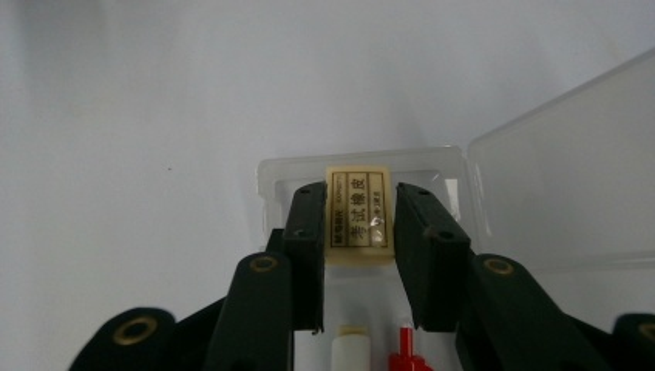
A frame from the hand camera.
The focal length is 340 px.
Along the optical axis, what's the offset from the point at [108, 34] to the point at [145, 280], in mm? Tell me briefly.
Approximately -32 millimetres.

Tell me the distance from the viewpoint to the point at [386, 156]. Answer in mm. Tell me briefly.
It's roughly 137 millimetres from the lens.

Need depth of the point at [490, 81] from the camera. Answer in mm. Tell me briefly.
Around 144 millimetres.

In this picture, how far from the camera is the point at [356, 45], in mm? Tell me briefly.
It's 153 millimetres away.

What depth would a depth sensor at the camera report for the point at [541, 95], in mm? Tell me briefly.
About 142 millimetres from the camera.

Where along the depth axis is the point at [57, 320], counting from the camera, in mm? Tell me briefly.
Looks like 126 millimetres.

